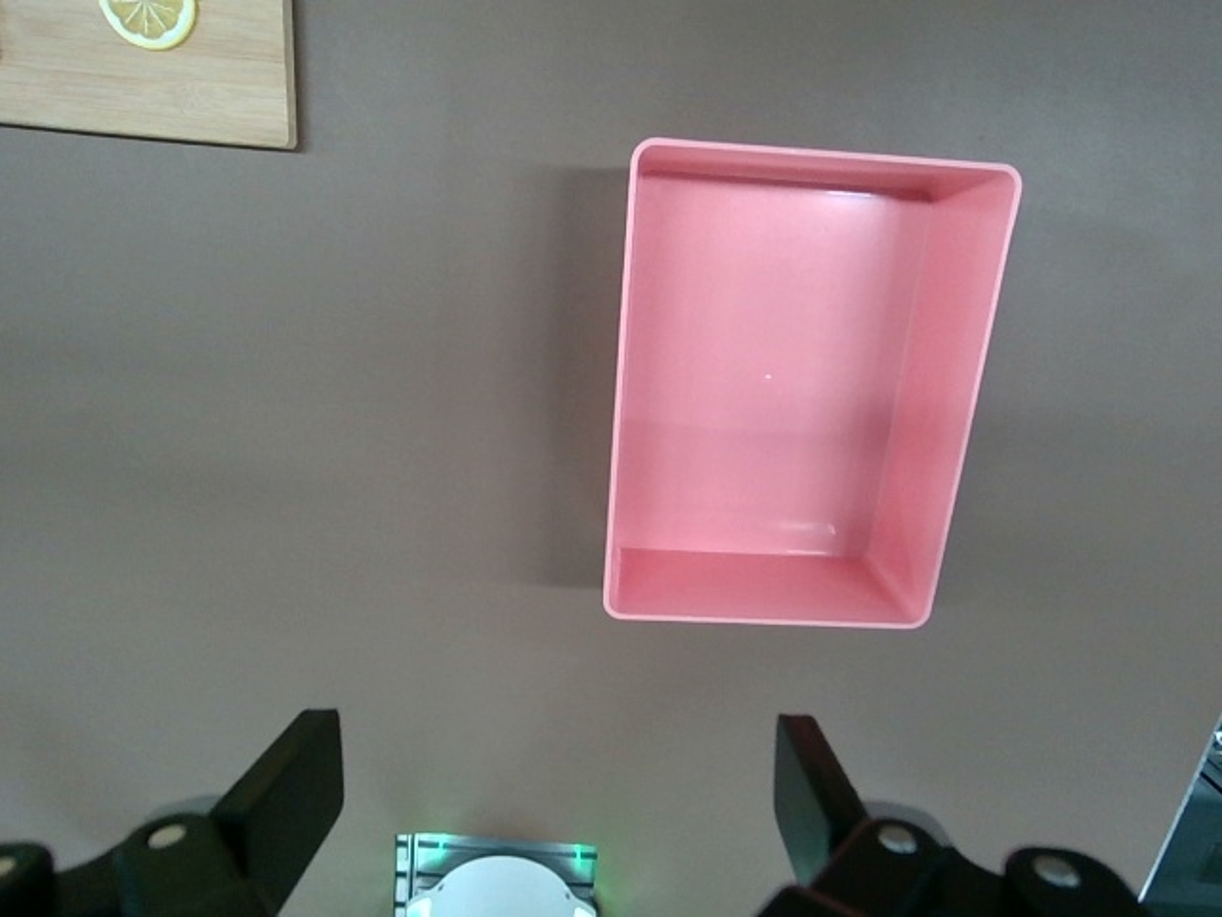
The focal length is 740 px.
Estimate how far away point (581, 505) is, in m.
0.609
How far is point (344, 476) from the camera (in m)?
0.595
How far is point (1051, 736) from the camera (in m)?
0.697
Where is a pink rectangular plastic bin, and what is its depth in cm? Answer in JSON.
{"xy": [812, 291], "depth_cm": 56.1}
